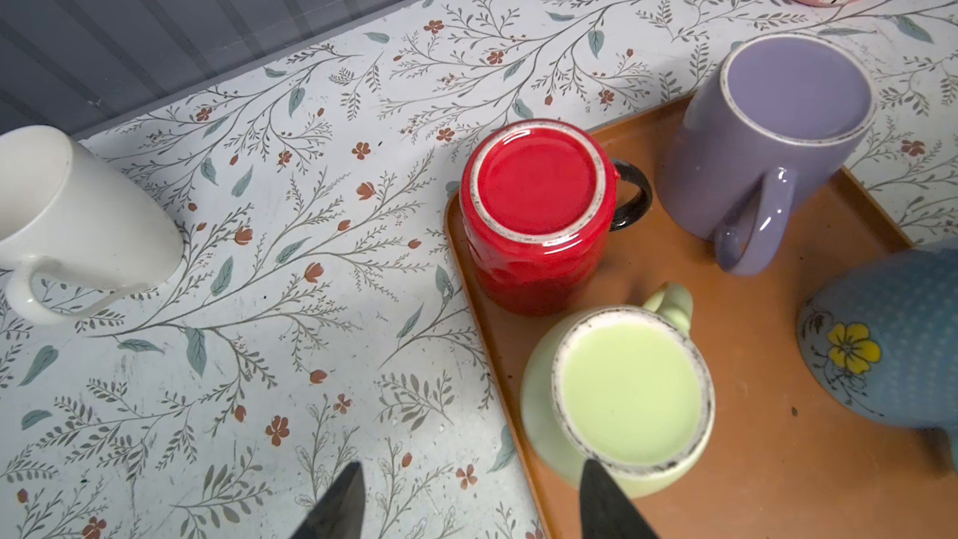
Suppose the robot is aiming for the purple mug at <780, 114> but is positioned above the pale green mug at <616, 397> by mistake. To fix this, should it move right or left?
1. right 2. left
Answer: 1.
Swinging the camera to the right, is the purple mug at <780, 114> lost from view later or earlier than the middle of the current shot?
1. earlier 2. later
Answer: 2.
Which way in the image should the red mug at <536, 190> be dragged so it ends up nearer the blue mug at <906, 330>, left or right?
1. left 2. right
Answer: 2.
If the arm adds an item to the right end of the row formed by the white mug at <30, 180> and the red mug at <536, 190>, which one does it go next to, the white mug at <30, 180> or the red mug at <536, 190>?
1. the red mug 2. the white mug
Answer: 1.
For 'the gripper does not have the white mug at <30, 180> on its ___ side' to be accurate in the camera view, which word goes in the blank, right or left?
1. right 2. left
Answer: 1.
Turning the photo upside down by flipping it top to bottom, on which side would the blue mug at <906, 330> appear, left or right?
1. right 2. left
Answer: 1.
